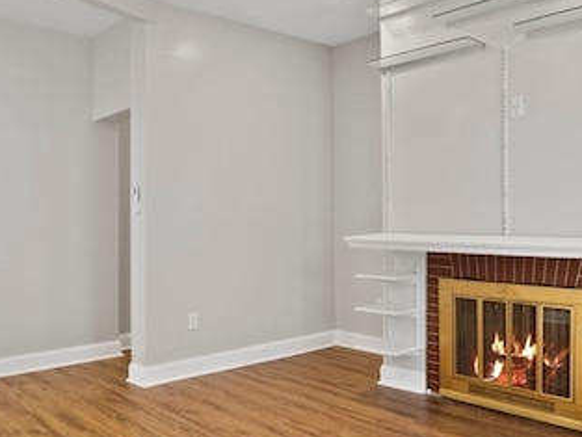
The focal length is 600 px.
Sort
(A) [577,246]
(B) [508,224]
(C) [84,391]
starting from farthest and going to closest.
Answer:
(C) [84,391]
(B) [508,224]
(A) [577,246]

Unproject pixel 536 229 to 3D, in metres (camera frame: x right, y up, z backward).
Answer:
(1.41, -0.06, -3.36)

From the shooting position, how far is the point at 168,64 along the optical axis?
4.50m

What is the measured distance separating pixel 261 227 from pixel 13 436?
2406mm

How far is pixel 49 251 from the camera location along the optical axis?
16.6 ft

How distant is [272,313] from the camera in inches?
202

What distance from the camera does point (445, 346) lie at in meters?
3.84

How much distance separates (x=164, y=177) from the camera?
447 centimetres

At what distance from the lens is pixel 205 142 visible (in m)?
4.71

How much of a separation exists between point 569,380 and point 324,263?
8.79 feet

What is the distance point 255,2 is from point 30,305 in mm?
2989

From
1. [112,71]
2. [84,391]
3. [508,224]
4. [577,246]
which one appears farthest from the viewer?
[112,71]

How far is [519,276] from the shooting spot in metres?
3.45

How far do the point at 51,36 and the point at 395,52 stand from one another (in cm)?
294

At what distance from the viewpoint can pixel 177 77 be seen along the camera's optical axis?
4.55 meters

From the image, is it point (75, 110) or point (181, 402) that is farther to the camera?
point (75, 110)

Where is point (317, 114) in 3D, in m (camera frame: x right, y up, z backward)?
(0.25, 0.95, -5.48)

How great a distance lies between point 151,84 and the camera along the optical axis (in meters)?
4.41

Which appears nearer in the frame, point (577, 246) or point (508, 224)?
point (577, 246)

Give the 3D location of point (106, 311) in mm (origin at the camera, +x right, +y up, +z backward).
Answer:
(-1614, -824, -5348)

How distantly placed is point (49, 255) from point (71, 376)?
3.39ft

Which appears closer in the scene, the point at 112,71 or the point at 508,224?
the point at 508,224

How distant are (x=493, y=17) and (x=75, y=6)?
3.02 metres
